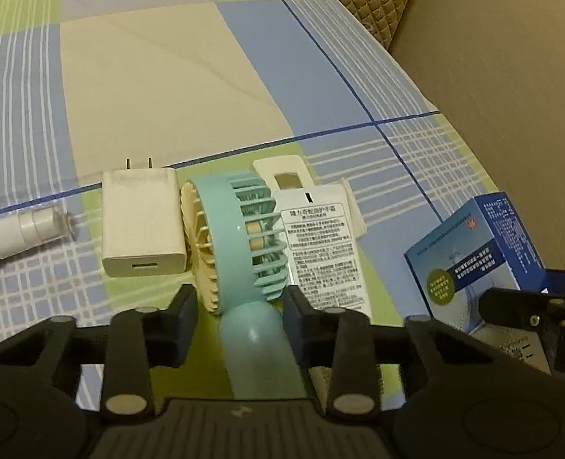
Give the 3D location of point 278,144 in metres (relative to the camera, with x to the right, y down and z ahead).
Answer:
(-0.002, -0.058, 0.261)

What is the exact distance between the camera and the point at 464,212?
198mm

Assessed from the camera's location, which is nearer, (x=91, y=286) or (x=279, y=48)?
(x=91, y=286)

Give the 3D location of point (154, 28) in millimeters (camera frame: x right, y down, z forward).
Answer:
(-105, -168, 283)

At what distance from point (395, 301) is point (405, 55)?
0.833 metres

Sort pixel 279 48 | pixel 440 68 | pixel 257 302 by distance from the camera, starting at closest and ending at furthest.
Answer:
pixel 257 302 → pixel 279 48 → pixel 440 68

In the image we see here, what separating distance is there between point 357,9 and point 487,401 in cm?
79.6

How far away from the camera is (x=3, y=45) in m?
0.231

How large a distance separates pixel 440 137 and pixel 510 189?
22.84 inches

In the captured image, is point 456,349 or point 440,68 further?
point 440,68

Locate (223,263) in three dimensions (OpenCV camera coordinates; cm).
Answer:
(-2.3, 1.3, 15.0)

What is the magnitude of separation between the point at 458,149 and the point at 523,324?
204mm

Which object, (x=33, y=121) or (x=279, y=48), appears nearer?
(x=33, y=121)

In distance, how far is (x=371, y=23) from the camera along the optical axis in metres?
0.734

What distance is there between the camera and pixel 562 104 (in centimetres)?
58.9

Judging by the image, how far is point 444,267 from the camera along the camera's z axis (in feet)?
0.707

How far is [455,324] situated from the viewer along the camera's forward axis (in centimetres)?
21.0

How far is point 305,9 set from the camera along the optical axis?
0.358m

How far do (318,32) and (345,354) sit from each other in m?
0.340

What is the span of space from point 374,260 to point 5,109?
267 millimetres

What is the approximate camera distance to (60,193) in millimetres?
198

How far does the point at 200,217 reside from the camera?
0.527ft

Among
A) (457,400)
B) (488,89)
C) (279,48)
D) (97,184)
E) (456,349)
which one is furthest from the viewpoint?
(488,89)
